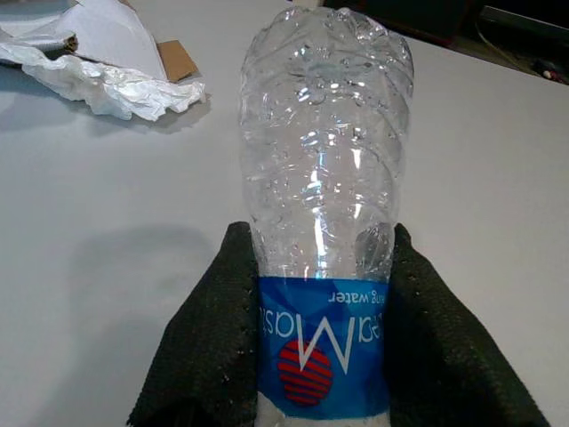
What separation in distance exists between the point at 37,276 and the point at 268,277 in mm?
104

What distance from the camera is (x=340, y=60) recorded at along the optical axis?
9.0 centimetres

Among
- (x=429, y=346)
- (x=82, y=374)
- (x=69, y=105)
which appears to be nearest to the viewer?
(x=429, y=346)

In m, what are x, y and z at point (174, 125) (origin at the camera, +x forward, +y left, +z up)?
(0.205, 0.063, 0.047)

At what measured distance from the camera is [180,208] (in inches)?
6.43

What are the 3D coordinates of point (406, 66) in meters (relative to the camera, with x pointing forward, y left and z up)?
(0.095, -0.032, 0.037)

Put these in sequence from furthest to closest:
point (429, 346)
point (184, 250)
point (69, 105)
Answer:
point (69, 105), point (184, 250), point (429, 346)

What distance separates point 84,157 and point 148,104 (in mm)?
53

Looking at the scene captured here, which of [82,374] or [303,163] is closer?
[303,163]

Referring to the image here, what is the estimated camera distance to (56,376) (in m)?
0.11

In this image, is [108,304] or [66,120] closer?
[108,304]

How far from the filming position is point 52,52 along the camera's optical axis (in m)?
0.21

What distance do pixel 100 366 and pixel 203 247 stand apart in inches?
2.20

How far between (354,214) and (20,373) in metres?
0.11

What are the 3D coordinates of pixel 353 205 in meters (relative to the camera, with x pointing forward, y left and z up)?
(0.075, -0.014, 0.001)

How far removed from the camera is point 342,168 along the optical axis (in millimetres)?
79

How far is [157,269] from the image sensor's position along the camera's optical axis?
0.14m

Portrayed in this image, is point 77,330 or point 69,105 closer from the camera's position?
point 77,330

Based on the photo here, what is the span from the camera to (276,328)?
66mm

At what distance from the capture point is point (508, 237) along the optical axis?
0.649ft

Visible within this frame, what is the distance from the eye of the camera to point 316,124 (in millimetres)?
85

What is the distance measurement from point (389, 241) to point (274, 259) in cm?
2.5

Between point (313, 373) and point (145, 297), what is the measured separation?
88 millimetres
